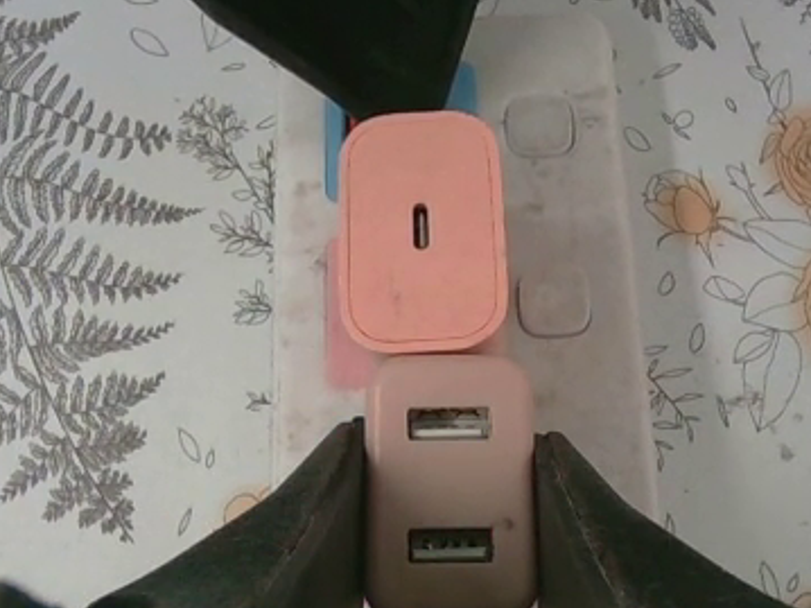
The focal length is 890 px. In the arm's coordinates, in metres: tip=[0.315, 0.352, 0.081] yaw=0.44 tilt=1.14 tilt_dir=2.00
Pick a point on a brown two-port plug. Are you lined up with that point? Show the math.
Brown two-port plug: at (448, 520)
Where the gripper would land if lowered vertically: (452, 449)
Offset right in the picture ≈ -0.001 m
Offset up in the picture ≈ -0.013 m
Picture right, in the arm's axes = (cos(yaw), sin(yaw)) = (cos(0.44), sin(0.44)) = (0.905, 0.426)
Picture up, in the arm's axes = (-sin(yaw), cos(yaw)) = (-0.426, 0.905)
Move = offset right × picture right + offset up × picture up = -0.001 × (0.905, 0.426) + (-0.013) × (-0.426, 0.905) = (0.005, -0.012) m
Target = tip + move = (0.315, 0.352) + (0.005, -0.012) = (0.320, 0.340) m
Length of the move = √(0.005² + (-0.012)²) = 0.013 m
Lined up (within 0.02 m)? 0.013 < 0.02, so yes
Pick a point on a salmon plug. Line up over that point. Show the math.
Salmon plug: at (419, 233)
Where the gripper would land if lowered vertically: (452, 449)
Offset right in the picture ≈ -0.006 m
Offset up in the picture ≈ 0.035 m
Picture right, in the arm's axes = (cos(yaw), sin(yaw)) = (cos(0.44), sin(0.44)) = (0.905, 0.426)
Picture up, in the arm's axes = (-sin(yaw), cos(yaw)) = (-0.426, 0.905)
Move = offset right × picture right + offset up × picture up = -0.006 × (0.905, 0.426) + 0.035 × (-0.426, 0.905) = (-0.020, 0.029) m
Target = tip + move = (0.315, 0.352) + (-0.020, 0.029) = (0.295, 0.381) m
Length of the move = √((-0.020)² + 0.029²) = 0.035 m
Lined up already (within 0.02 m)? 0.035 ≥ 0.02, so no
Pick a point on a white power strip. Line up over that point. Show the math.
White power strip: at (606, 410)
Where the gripper would land if lowered vertically: (452, 449)
Offset right in the picture ≈ 0.033 m
Offset up in the picture ≈ 0.013 m
Picture right, in the arm's axes = (cos(yaw), sin(yaw)) = (cos(0.44), sin(0.44)) = (0.905, 0.426)
Picture up, in the arm's axes = (-sin(yaw), cos(yaw)) = (-0.426, 0.905)
Move = offset right × picture right + offset up × picture up = 0.033 × (0.905, 0.426) + 0.013 × (-0.426, 0.905) = (0.024, 0.026) m
Target = tip + move = (0.315, 0.352) + (0.024, 0.026) = (0.339, 0.378) m
Length of the move = √(0.024² + 0.026²) = 0.035 m
Lined up already (within 0.02 m)? 0.035 ≥ 0.02, so no
